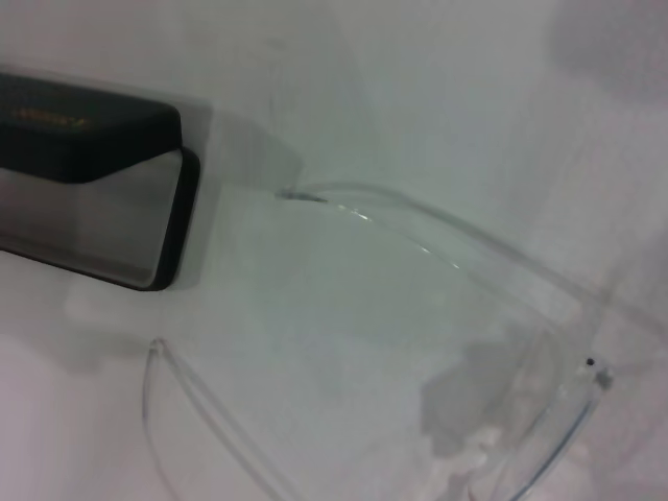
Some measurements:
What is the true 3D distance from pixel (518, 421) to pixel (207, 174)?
17.1 cm
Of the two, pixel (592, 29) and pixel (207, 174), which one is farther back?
pixel (207, 174)
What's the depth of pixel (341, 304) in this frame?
26.6 cm
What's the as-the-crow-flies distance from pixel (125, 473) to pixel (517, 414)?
18.0 cm
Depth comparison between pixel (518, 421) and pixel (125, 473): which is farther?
pixel (125, 473)
